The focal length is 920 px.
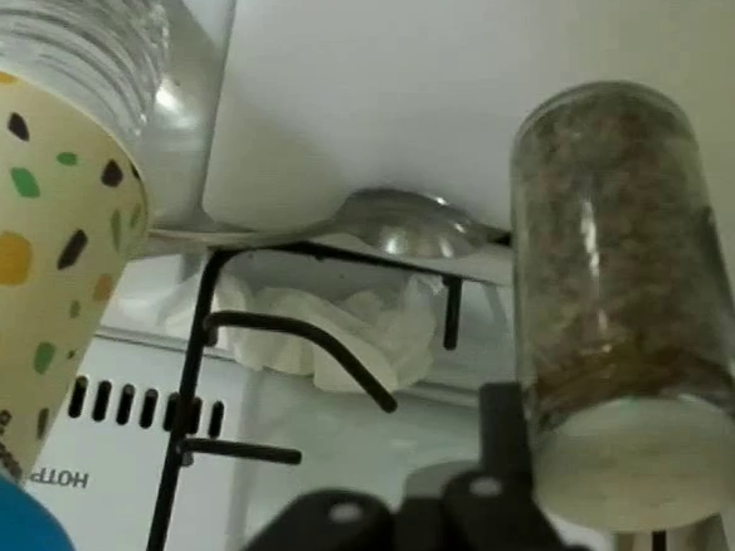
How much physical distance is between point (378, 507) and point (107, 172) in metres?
0.16

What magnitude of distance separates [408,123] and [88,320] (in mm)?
164

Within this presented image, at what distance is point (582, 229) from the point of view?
0.557 ft

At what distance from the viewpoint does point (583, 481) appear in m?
0.15

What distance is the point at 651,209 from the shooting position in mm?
168

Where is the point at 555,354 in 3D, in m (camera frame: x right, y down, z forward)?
(0.033, 0.014, 0.157)

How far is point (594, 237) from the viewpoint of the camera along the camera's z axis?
167mm

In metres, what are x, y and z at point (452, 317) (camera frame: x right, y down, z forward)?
(0.039, 0.019, 0.418)

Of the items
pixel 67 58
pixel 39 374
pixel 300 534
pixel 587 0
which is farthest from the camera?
pixel 587 0

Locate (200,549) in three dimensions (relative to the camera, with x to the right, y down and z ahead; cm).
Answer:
(-7.6, 12.7, 42.9)

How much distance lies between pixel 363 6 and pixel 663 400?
22.8 cm

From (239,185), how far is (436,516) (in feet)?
0.94

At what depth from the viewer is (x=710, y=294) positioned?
15.8 cm

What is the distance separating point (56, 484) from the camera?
43.8 cm

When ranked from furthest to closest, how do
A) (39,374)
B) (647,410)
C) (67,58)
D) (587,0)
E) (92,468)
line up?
1. (92,468)
2. (587,0)
3. (67,58)
4. (39,374)
5. (647,410)

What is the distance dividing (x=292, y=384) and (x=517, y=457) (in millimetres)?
353

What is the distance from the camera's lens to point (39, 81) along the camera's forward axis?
0.812 ft

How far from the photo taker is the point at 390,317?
18.00 inches

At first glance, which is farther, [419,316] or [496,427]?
[419,316]

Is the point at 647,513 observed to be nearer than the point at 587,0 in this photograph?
Yes

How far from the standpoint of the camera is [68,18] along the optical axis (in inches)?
11.56

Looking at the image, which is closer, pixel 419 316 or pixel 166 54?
pixel 166 54

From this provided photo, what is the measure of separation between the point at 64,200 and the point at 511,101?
0.18m
